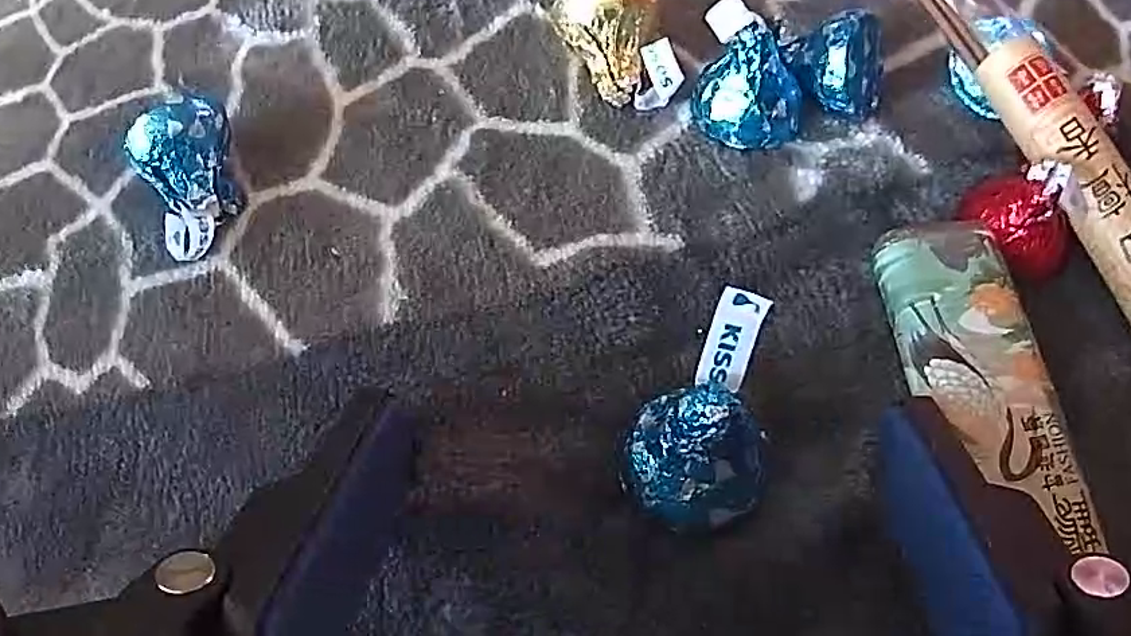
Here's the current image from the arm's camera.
Question: Would lifting the long paper-wrapped tube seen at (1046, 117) straight up in the picture leave it on the right side of the image?
Answer: yes

Question: If the goal is to get the long paper-wrapped tube farther from the photo's vertical midline, should I tap its left or right side?
Answer: left

